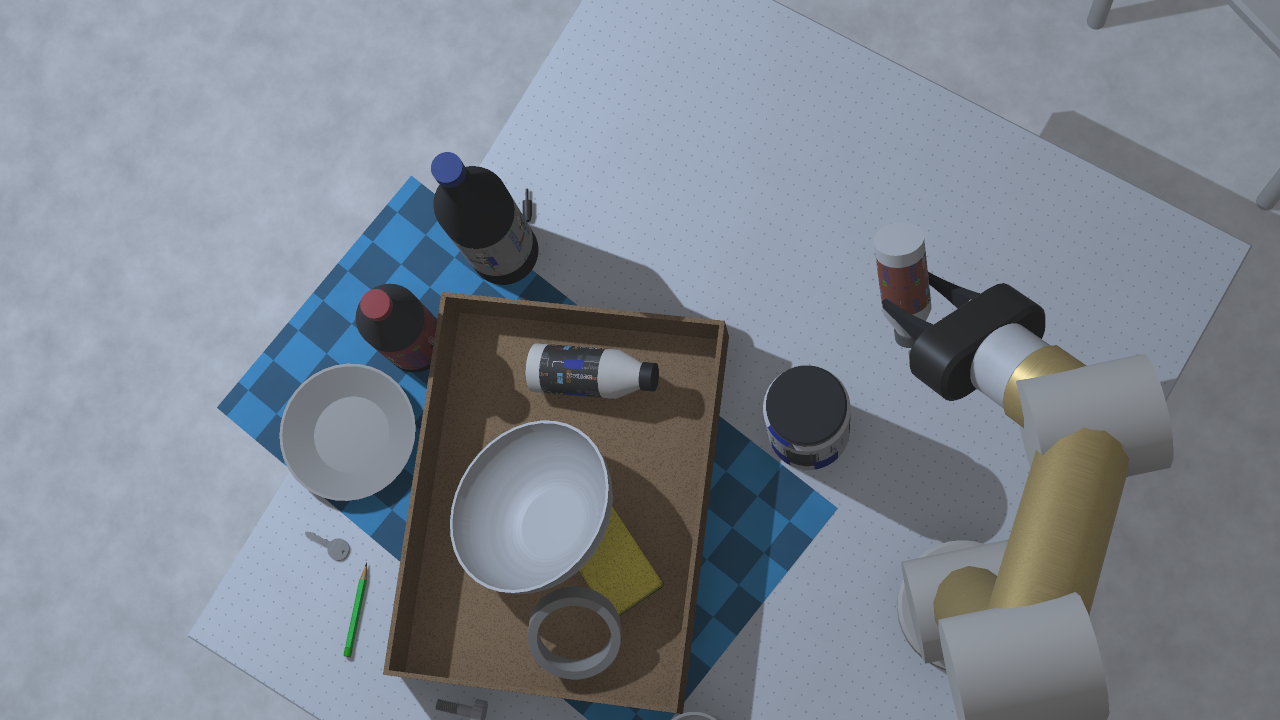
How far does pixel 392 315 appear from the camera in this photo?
182.5 cm

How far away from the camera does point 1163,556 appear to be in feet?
8.67

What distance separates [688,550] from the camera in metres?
1.90

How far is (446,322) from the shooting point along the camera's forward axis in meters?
1.93

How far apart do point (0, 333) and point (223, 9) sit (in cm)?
63.6

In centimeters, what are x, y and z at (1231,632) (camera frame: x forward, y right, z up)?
(261.2, 85.0, -39.2)

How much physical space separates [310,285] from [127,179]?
0.36 meters

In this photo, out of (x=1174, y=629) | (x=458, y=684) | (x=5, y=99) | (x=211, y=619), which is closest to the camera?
(x=458, y=684)

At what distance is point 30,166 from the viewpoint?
2962mm

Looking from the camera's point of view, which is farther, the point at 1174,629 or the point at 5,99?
the point at 5,99

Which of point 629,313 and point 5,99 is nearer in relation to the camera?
point 629,313

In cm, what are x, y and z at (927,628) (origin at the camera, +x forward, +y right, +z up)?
(172.5, 27.3, -25.5)

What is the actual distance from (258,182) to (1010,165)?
1.40m

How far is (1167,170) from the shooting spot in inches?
108.63

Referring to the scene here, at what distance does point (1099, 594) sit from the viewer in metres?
2.64

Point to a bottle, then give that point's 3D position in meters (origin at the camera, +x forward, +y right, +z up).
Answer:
(903,273), at (1.679, 0.243, 0.080)

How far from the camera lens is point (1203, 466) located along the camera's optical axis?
2.66 metres

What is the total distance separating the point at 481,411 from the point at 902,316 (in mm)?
502
